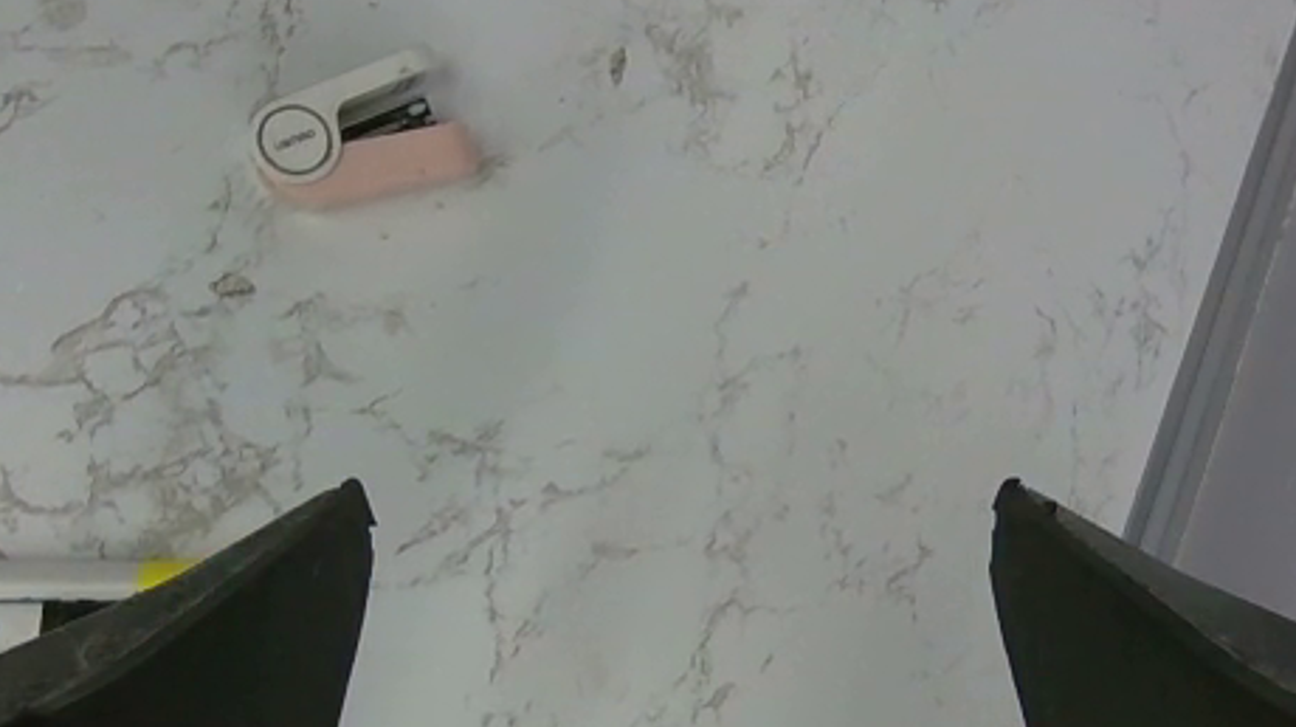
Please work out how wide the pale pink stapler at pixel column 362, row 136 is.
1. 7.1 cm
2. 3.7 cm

2

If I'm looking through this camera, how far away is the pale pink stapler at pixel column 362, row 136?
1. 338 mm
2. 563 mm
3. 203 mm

1

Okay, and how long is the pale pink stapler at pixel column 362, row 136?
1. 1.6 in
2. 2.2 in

2

